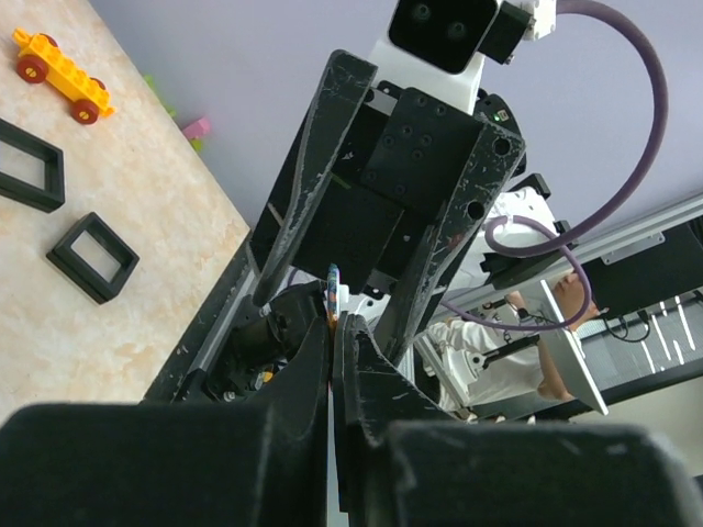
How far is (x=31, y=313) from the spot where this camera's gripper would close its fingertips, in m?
0.361

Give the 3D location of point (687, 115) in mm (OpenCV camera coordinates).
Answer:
(519, -228, 738)

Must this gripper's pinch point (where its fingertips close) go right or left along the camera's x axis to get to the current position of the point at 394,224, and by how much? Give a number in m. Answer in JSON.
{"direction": "right", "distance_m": 0.024}

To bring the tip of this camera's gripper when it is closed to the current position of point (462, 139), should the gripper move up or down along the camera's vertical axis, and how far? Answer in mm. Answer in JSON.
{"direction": "up", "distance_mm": 76}

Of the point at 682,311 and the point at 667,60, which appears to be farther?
the point at 682,311

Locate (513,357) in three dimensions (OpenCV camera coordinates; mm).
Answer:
(516, 300, 1522)

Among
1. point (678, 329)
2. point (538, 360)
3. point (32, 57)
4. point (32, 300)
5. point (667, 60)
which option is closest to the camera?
point (32, 300)

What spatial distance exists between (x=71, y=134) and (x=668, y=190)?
2.914 feet

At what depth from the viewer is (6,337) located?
36.4 centimetres

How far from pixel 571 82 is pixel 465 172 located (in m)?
0.643

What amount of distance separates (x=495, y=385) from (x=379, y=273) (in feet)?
4.668

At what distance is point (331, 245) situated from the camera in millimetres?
231

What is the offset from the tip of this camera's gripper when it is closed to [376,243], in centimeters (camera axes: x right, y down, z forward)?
(1.5, -2.9, 8.0)

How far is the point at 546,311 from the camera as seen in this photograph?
1064 mm

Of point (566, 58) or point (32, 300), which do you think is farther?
point (566, 58)

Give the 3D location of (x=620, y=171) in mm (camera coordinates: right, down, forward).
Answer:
(445, -152, 792)

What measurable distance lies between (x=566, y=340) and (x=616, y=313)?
0.135m

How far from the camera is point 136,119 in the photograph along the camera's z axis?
2.124ft

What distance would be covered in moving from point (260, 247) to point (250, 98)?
2.064 ft

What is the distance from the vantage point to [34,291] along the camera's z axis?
0.402m

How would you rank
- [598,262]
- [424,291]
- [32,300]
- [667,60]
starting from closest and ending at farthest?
[424,291] < [32,300] < [667,60] < [598,262]

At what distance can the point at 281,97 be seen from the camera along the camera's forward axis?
30.51 inches

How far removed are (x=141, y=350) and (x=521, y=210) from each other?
0.412m

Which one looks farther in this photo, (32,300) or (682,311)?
(682,311)

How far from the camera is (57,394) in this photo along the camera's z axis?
1.250 feet

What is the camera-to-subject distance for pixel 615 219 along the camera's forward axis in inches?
32.80

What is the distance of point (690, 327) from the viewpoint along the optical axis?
4355 millimetres
